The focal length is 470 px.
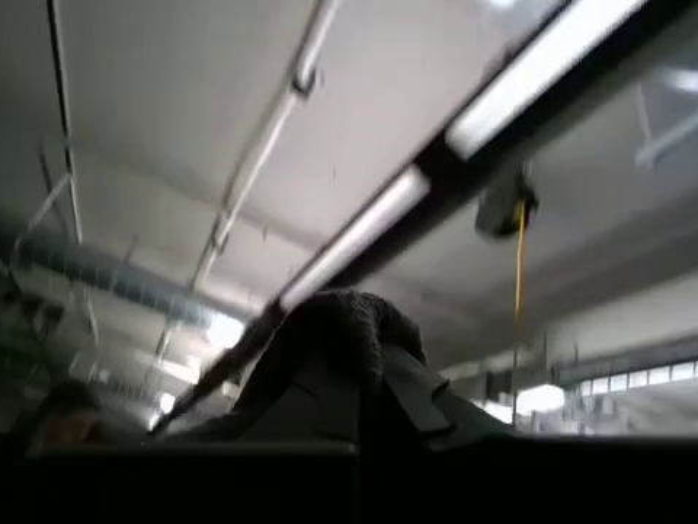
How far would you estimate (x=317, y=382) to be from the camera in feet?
0.248

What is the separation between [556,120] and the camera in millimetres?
926

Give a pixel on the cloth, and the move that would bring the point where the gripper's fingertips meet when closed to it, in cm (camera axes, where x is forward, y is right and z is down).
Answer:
(333, 342), offset (-1.7, -0.4, -0.3)

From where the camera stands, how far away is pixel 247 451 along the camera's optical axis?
0.035m

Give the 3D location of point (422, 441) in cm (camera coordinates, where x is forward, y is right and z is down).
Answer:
(6.2, 0.9, 2.3)

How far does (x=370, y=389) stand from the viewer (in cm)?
8.4

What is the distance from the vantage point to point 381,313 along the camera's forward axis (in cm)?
10.1

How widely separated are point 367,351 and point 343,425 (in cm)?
2.7

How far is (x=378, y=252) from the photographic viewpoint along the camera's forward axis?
138.3 centimetres

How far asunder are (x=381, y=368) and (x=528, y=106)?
38.55 inches

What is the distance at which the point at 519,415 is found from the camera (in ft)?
10.015

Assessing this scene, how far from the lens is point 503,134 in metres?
0.990

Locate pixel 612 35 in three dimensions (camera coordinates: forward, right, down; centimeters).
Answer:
(81.5, 43.2, -37.3)

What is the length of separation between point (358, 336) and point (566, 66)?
945 millimetres

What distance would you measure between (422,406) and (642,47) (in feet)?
3.056
